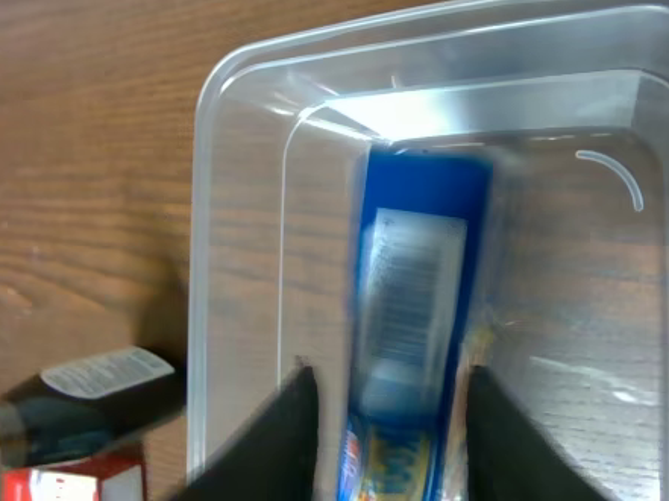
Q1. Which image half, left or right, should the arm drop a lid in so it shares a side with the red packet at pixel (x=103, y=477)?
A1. left

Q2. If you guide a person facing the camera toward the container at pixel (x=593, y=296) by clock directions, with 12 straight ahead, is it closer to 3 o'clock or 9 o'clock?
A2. 9 o'clock

